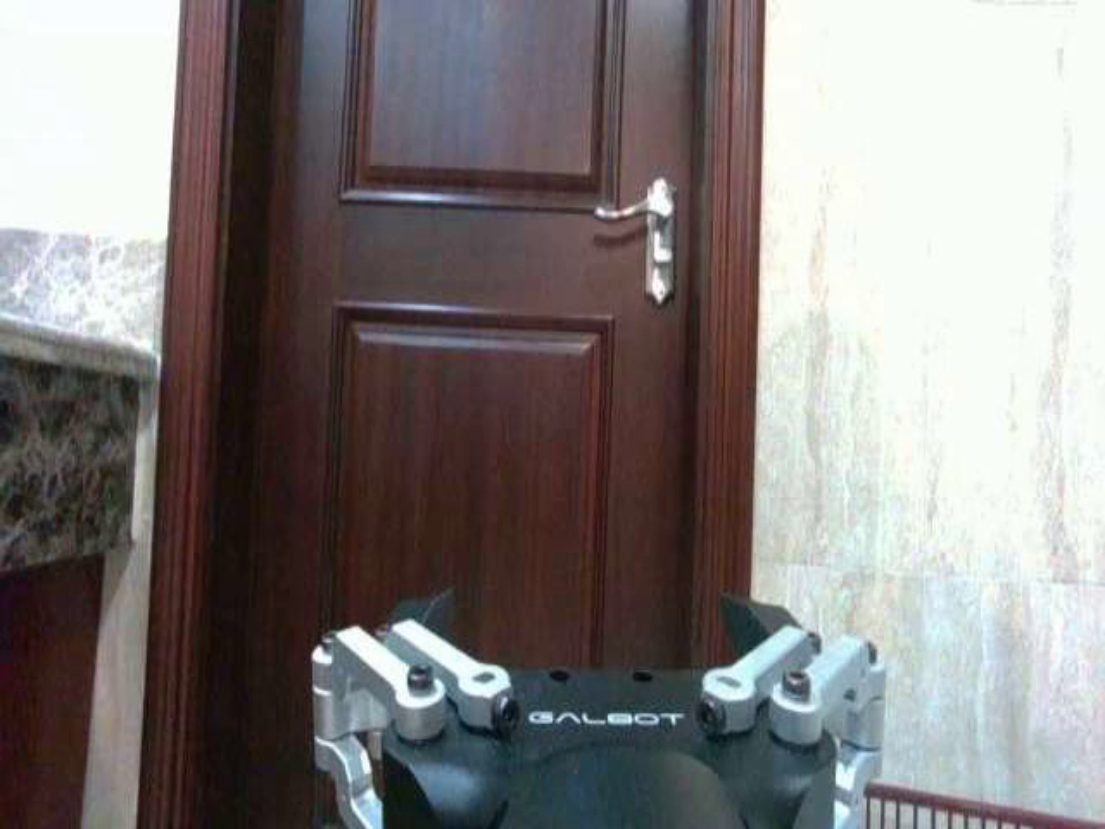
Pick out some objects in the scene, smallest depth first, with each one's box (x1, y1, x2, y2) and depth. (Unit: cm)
1. silver door handle: [594, 178, 677, 306]; 85.8 cm
2. brown wooden door: [242, 0, 694, 826]; 86.7 cm

